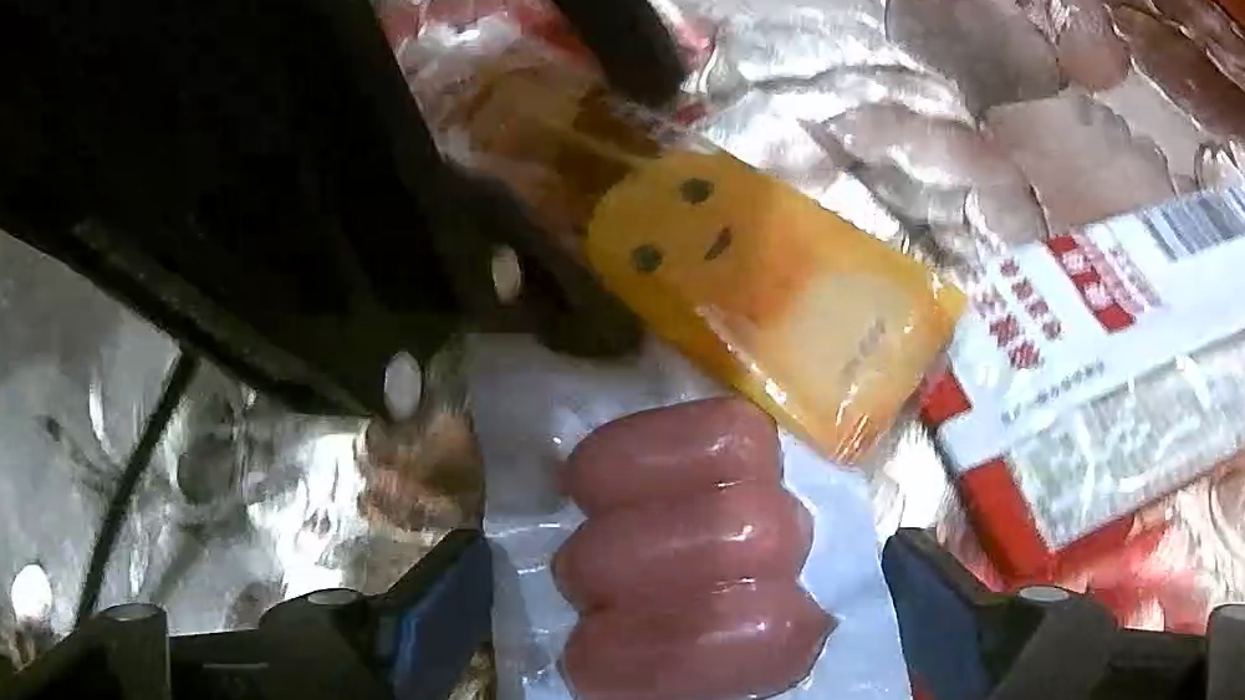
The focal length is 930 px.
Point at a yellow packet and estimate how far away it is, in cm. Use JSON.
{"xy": [796, 308], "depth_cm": 16.8}
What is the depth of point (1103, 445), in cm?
15.7
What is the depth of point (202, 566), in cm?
17.0
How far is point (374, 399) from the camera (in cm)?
11.1
